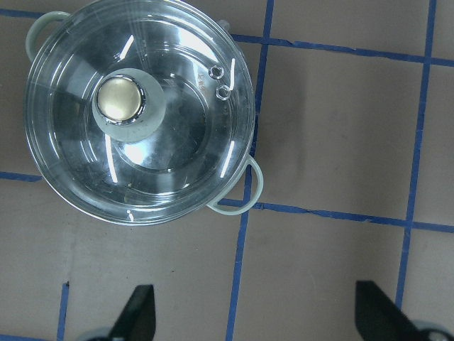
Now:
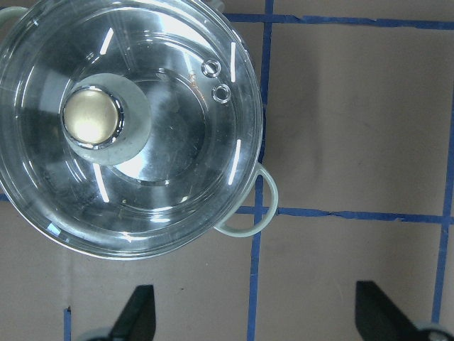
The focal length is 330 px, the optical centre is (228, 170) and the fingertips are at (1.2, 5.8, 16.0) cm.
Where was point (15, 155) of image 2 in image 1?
[44, 132]
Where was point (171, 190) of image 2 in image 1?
[172, 178]
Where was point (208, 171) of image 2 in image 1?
[205, 162]
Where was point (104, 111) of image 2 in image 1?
[130, 96]
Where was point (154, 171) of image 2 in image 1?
[159, 161]
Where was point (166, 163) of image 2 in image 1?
[169, 154]
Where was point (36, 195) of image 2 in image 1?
[59, 166]
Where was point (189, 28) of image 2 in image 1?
[200, 40]
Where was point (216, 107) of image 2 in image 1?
[216, 108]
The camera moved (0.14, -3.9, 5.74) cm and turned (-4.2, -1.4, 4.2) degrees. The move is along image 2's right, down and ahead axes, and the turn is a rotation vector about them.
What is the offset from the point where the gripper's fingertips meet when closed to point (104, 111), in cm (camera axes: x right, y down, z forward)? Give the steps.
Match in image 1: (130, 96)
Lens distortion: small
With the camera's turn undone = (130, 96) rotated by (4.2, 1.4, -4.2) degrees = (131, 78)
Parallax in y = 78 - 111 = -33 px
Pixels from centre = 78 - 170 = -92 px
Depth = (focal length * move down - pixels from centre * move ahead) / parallax = (330 * (-3.9) - (-92) * 5.74) / (-33) = (-1287 - (-528.08)) / (-33) = -758.92 / (-33) = 23.0 cm
Right of the camera = (x - centre x) * depth / focal length = (104 - 228) * 23.0 / 330 = -8.6 cm
Down from the camera = (y - centre y) * depth / focal length = (111 - 170) * 23.0 / 330 = -4.1 cm
From the fingertips = (right, down, depth) - fingertips = (-8.6, -4.1, 23.0) - (1.2, 5.8, 16.0) = (-9.8, -9.9, 7.0) cm
Between the fingers? no
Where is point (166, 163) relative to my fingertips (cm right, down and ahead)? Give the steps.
Match in image 1: (169, 154)
Lens distortion: small
With the camera's turn undone = (169, 154) rotated by (4.2, 1.4, -4.2) degrees = (175, 134)
Parallax in y = 134 - 163 = -29 px
Pixels from centre = 134 - 170 = -36 px
Depth = (focal length * move down - pixels from centre * move ahead) / parallax = (330 * (-3.9) - (-36) * 5.74) / (-29) = (-1287 - (-206.64)) / (-29) = -1080.36 / (-29) = 37.3 cm
Right of the camera = (x - centre x) * depth / focal length = (166 - 228) * 37.3 / 330 = -7.0 cm
Down from the camera = (y - centre y) * depth / focal length = (163 - 170) * 37.3 / 330 = -0.8 cm
From the fingertips = (right, down, depth) - fingertips = (-7.0, -0.8, 37.3) - (1.2, 5.8, 16.0) = (-8.2, -6.6, 21.3) cm
Between the fingers? no
